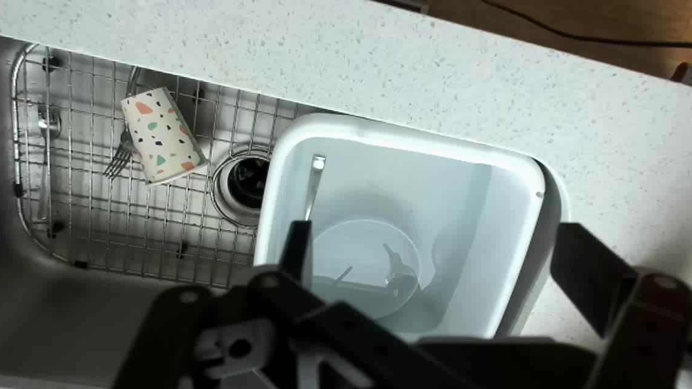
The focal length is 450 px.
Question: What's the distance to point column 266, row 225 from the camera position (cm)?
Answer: Approximately 48.8 centimeters.

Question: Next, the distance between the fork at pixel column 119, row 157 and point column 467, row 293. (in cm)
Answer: Approximately 53.2 centimeters.

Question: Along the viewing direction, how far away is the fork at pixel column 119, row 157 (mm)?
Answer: It's 650 millimeters away.

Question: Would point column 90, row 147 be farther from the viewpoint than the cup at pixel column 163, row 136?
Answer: Yes

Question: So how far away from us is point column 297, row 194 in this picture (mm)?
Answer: Approximately 574 millimeters.

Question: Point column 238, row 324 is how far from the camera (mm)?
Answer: Approximately 111 millimeters.

